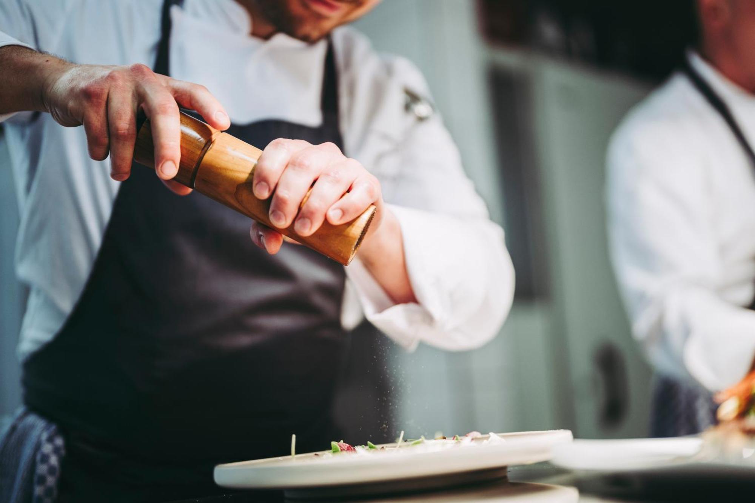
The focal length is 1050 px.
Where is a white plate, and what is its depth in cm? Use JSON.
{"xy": [389, 463], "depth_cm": 78.0}
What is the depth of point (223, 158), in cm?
85.5
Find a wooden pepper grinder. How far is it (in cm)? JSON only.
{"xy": [233, 183], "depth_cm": 85.5}
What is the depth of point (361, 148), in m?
1.181
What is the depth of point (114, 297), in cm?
104.0
